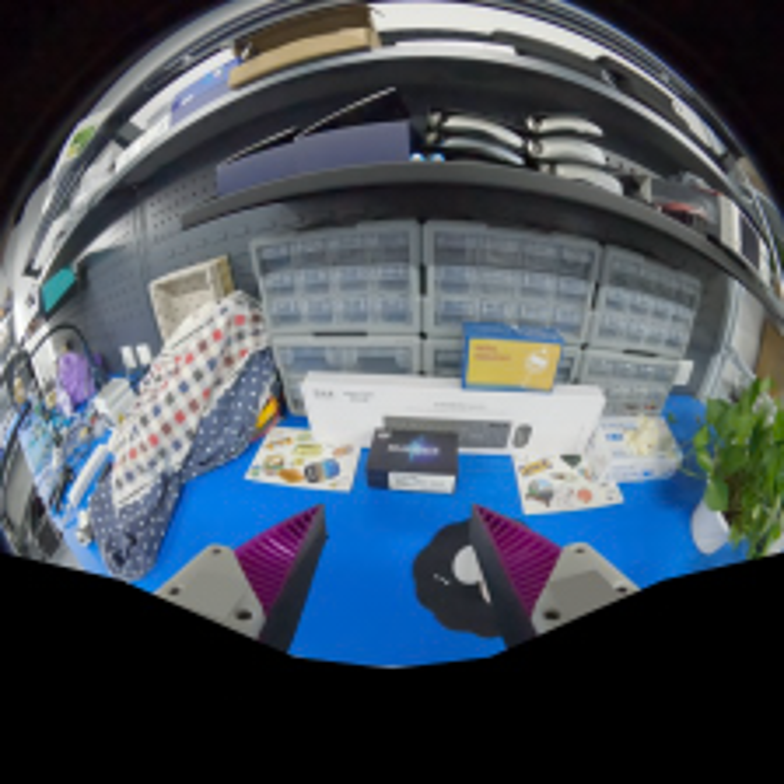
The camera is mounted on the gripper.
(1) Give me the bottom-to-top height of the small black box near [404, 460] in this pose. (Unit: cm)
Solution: 5.6
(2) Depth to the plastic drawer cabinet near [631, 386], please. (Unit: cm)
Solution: 48.7
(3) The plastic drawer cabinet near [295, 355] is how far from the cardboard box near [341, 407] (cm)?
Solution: 14.0
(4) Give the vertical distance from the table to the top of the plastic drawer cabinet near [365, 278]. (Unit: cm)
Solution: 38.1
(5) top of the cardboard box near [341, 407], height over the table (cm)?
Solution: 14.2
